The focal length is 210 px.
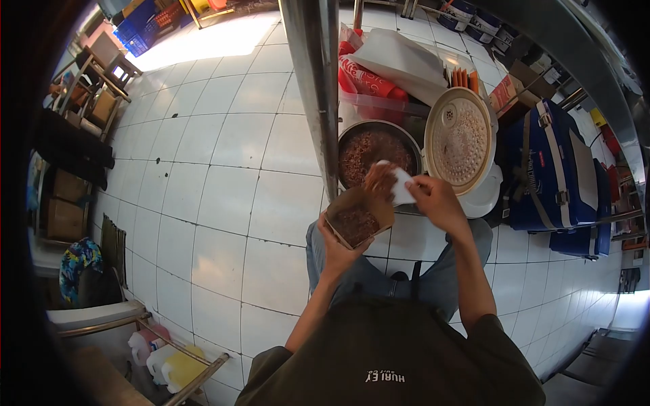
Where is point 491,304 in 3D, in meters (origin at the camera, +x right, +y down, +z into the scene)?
(0.275, 0.199, 0.292)

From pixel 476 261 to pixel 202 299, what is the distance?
110.3 cm

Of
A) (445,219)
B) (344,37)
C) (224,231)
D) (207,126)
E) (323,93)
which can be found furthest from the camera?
(207,126)

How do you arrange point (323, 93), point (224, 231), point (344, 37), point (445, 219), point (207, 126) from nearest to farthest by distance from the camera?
point (323, 93) → point (445, 219) → point (344, 37) → point (224, 231) → point (207, 126)

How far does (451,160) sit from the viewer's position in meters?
0.441

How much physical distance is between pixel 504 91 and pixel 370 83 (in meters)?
0.780

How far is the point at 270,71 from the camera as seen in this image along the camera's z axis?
3.287 ft

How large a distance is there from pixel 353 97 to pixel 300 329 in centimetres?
58.4

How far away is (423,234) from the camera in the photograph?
0.860 metres

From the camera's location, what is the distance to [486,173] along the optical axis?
12.79 inches

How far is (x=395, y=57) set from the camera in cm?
48.1

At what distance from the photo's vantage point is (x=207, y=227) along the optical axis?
815 mm

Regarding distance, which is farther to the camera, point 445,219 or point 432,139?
point 432,139

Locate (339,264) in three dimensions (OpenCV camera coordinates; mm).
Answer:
(-19, 138, 439)

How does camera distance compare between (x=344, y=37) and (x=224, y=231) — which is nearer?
(x=344, y=37)

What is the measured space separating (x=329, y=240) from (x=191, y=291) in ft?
2.888

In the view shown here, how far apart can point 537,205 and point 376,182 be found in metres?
0.714

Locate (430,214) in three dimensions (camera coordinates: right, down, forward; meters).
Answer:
(0.143, 0.023, 0.340)

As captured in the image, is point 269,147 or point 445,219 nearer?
point 445,219

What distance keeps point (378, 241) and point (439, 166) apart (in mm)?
442

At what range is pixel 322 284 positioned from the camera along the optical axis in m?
0.444

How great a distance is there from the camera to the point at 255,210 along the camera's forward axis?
835 millimetres

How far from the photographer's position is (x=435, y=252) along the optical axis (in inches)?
34.16
